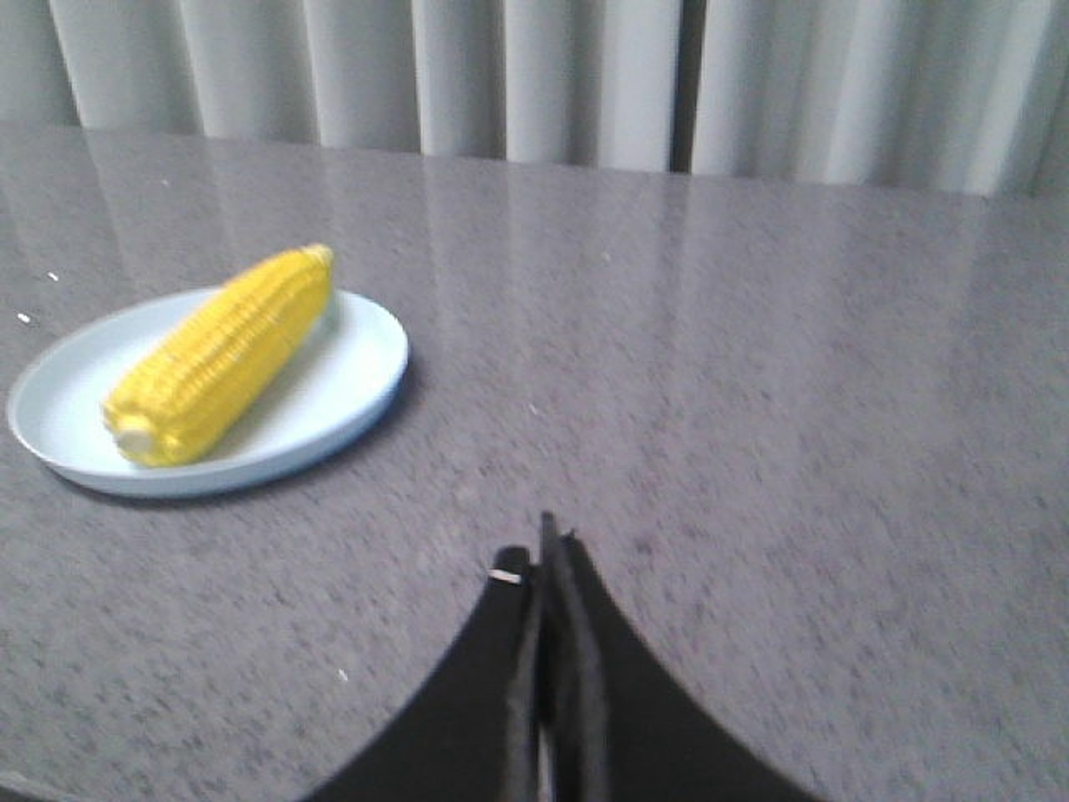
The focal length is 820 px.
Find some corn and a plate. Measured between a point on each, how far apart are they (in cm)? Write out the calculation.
Corn: pixel (169, 410), depth ≈ 34.5 cm
Plate: pixel (331, 391), depth ≈ 41.9 cm
Offset in the image plane ≈ 5.0 cm
Depth offset = 41.9 - 34.5 = 7.4 cm
Straight-line distance = sqrt(offset in the image plane^2 + depth offset^2) = sqrt(5.0^2 + 7.4^2) = 8.9 cm
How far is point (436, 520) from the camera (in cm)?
33.9
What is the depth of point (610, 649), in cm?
8.4
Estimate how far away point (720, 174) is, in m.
0.747
